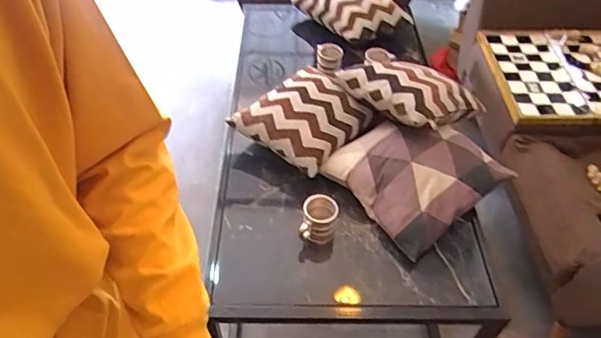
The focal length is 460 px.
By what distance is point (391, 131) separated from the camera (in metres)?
1.197

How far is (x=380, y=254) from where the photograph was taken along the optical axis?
1.061 metres

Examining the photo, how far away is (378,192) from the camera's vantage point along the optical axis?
1093 mm

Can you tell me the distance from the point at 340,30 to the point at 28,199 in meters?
1.395

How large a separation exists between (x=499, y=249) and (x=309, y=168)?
0.864 meters

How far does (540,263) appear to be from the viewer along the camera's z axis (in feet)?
4.435

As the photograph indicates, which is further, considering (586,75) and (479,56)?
(479,56)

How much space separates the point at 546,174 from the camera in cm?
143.7

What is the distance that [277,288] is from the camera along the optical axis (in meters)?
1.010

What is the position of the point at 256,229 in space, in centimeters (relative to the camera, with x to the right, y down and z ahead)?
(-10.4, 14.5, 110.8)

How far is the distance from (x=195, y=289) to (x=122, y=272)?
6.7 centimetres

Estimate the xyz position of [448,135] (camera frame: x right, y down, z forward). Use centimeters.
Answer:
(37.6, -8.6, 117.6)

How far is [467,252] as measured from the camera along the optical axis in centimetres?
107.1

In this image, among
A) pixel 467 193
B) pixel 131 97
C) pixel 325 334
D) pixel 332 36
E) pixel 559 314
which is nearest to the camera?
pixel 131 97

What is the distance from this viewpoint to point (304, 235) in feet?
3.390

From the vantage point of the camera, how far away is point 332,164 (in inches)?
45.06

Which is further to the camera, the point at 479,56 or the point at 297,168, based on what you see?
the point at 479,56

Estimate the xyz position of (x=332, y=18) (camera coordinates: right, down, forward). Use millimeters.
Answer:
(109, -518, 1598)

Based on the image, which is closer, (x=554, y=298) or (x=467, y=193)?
(x=467, y=193)

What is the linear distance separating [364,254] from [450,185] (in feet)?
0.853

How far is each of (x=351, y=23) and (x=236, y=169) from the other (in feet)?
2.104

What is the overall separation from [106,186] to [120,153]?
1.25 inches

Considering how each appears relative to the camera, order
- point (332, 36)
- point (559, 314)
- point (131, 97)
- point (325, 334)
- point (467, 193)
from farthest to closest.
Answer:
1. point (332, 36)
2. point (325, 334)
3. point (559, 314)
4. point (467, 193)
5. point (131, 97)
